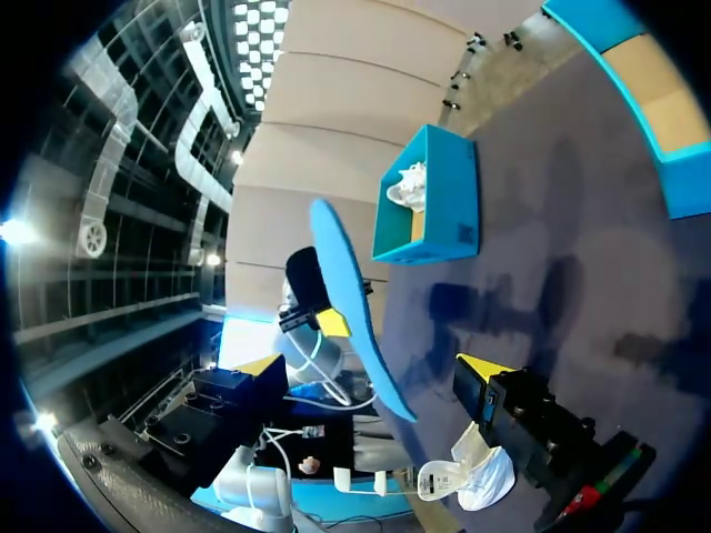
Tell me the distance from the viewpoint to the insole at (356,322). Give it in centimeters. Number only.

20.0

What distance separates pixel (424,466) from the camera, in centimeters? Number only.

26.2

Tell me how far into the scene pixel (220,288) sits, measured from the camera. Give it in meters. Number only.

5.357

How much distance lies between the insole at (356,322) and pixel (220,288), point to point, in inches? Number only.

258.3

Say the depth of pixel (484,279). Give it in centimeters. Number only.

44.4

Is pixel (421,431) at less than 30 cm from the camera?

Nope.

